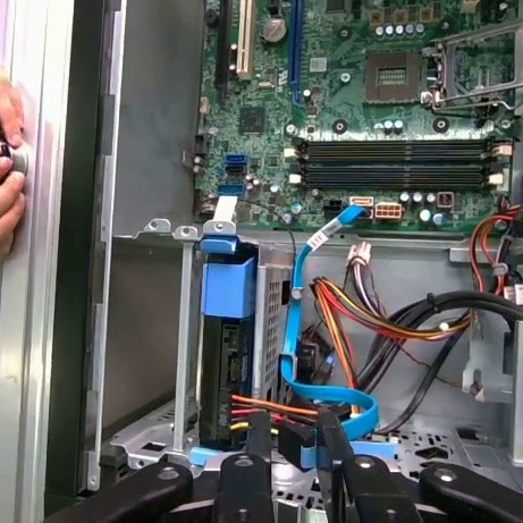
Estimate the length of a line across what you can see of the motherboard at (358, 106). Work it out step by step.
Physical span ≈ 23.9 cm
Opposite edges: (200, 106), (517, 106)
Apparent span = 517 - 200 = 317 px
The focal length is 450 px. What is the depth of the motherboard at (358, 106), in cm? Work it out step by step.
Distance from the camera = focal length * physical span / apparent span = 450 * 23.9 / 317 = 33.9 cm
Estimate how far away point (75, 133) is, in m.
0.227
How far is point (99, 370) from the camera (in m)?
0.226
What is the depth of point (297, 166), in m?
0.337
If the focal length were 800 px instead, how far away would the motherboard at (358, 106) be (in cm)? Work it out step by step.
Distance from the camera = focal length * physical span / apparent span = 800 * 23.9 / 317 = 60.3 cm
